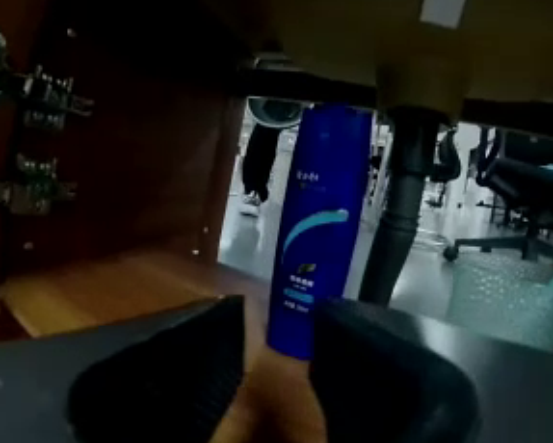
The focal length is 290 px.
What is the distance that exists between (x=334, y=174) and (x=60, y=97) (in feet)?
0.766

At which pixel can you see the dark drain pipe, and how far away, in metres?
(395, 187), 0.236 metres

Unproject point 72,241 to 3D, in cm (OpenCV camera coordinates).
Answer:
(-20.7, 2.9, 27.0)

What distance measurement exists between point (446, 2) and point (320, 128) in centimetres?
11.8

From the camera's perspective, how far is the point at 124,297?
0.254 metres

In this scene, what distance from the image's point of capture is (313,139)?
18.9 cm

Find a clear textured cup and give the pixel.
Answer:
(511, 303)

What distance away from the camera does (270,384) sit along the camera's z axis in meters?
0.192

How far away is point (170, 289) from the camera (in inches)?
11.47

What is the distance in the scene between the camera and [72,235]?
0.880 feet

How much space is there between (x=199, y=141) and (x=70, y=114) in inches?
8.41

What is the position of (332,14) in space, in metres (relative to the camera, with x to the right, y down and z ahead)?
(0.044, -0.157, 0.185)

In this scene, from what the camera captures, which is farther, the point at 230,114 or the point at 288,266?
the point at 230,114

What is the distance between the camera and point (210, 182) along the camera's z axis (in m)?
0.478

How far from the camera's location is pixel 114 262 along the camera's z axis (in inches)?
12.21

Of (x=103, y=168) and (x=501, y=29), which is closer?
(x=501, y=29)

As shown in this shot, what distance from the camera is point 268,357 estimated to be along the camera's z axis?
22.1 centimetres

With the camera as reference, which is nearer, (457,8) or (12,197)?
(457,8)

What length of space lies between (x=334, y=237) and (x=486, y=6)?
0.602 feet
